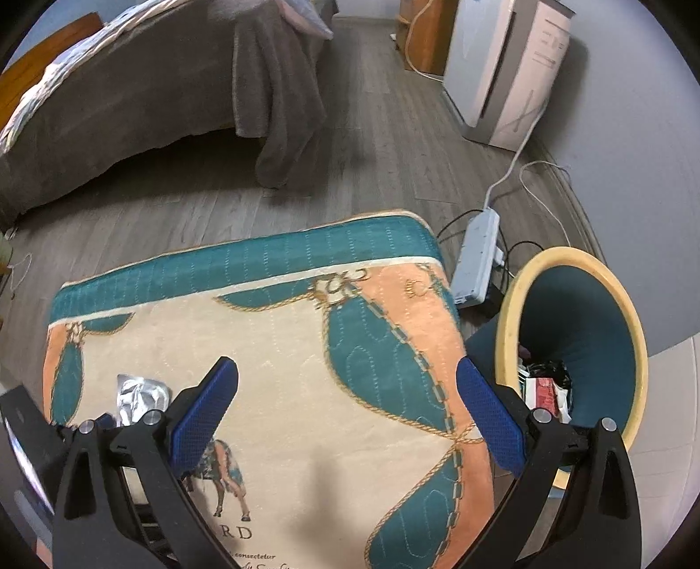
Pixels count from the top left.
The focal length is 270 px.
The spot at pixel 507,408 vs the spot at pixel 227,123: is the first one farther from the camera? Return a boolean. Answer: False
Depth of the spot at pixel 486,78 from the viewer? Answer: 53.4 cm
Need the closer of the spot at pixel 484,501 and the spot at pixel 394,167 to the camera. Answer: The spot at pixel 484,501
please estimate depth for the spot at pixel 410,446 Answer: 17.6 cm
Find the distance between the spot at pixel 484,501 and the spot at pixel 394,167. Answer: 69.4 cm
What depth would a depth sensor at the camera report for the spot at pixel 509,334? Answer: 18.9 cm
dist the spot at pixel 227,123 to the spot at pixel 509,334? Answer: 62.7 cm
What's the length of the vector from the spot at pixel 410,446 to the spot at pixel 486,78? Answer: 86.4 cm
